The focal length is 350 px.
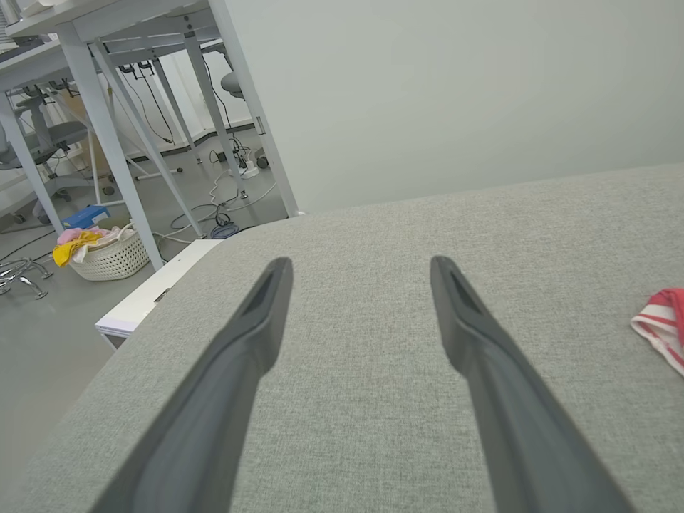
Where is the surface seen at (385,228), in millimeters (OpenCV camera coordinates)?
(48, -32, 383)

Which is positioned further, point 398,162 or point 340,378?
point 398,162

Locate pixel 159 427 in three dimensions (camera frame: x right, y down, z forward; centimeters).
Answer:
(-3.1, 2.9, 5.9)

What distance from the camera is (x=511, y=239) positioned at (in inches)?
12.00

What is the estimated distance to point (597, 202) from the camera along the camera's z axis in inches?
12.72

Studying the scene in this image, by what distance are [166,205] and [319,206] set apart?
148.0cm

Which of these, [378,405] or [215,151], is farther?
[215,151]

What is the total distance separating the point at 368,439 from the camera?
201 millimetres

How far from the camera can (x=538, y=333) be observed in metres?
0.22

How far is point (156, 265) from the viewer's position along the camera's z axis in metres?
1.14

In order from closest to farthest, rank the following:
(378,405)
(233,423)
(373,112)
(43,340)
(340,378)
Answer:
1. (233,423)
2. (378,405)
3. (340,378)
4. (373,112)
5. (43,340)

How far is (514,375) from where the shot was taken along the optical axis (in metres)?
0.07

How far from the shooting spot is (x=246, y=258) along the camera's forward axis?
0.42 metres

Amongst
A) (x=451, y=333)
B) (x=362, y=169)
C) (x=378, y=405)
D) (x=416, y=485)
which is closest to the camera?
(x=451, y=333)

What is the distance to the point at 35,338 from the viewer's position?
116.1 cm

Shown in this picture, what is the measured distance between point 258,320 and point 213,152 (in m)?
2.79

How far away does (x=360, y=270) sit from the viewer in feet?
1.08

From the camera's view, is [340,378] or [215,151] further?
[215,151]

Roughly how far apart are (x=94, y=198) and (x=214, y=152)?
2.816 feet

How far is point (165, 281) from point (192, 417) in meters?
0.86

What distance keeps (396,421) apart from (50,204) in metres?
1.87

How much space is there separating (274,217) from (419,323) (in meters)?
1.27

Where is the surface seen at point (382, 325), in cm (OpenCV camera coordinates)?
(3.1, 5.2, 26.4)
